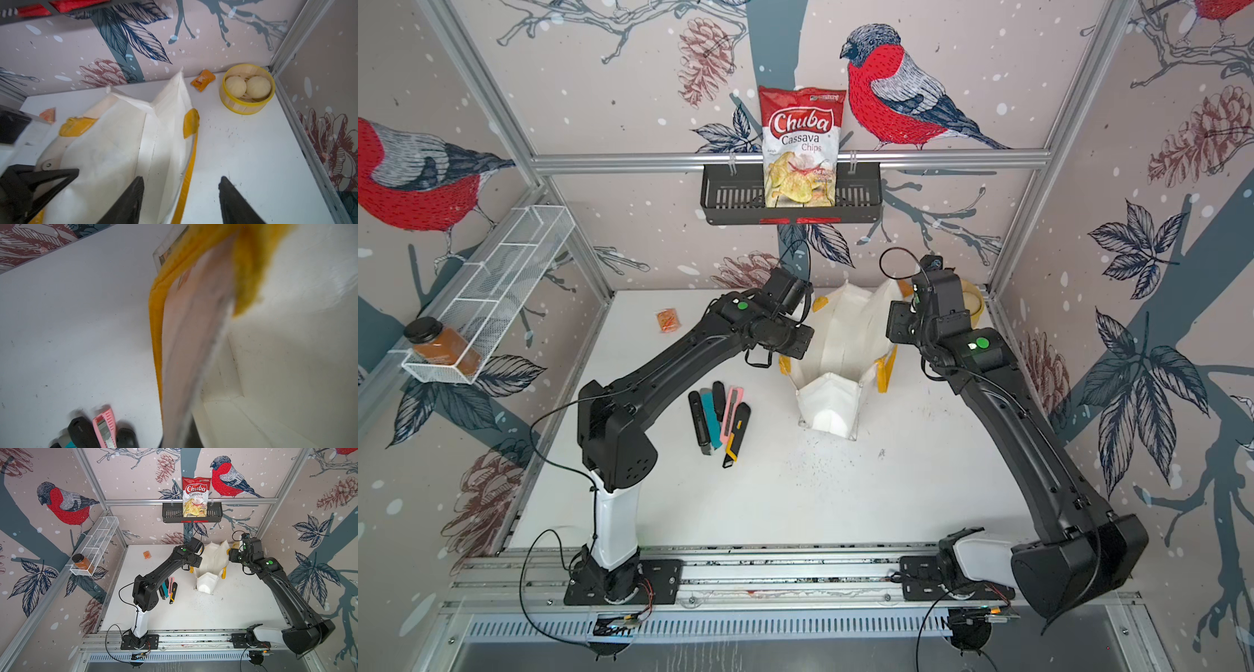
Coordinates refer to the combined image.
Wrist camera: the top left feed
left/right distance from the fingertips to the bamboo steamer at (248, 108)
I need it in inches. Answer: Right: 8.8 in
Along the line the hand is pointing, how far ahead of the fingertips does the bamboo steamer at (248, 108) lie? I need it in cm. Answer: 31.0 cm
